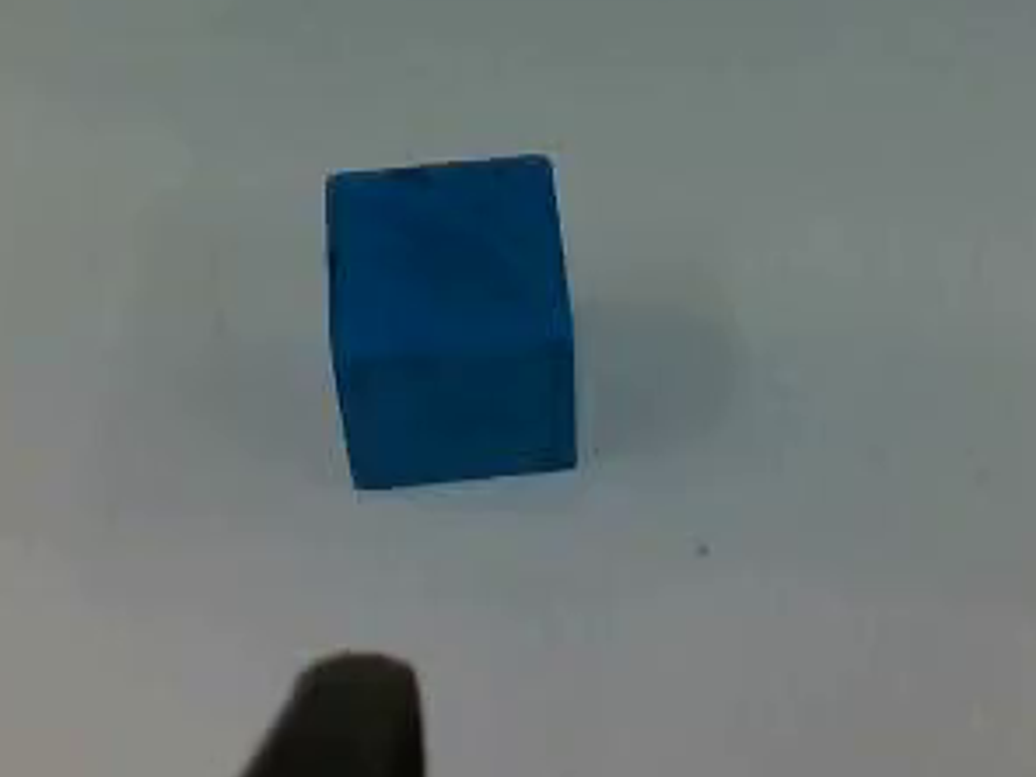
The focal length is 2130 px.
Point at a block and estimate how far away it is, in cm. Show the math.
Location: (453, 306)
Edges: (435, 164), (466, 478)
Size in the image = √((466 − 435)² + (478 − 164)²) = 316 px
Physical size ≈ 6.8 cm
Distance from the camera = focal length × physical size ÷ size in the image = 2130 × 6.8 ÷ 316 = 45.8 cm
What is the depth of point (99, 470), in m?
0.47
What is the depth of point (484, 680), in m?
0.43
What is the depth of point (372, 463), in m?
0.46
